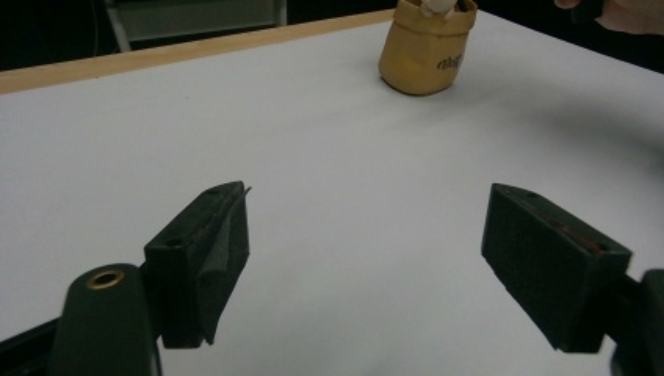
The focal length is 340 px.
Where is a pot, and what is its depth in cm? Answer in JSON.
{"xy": [425, 47], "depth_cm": 30.9}
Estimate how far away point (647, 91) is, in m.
0.398
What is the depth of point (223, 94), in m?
0.313
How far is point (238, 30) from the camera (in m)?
1.599
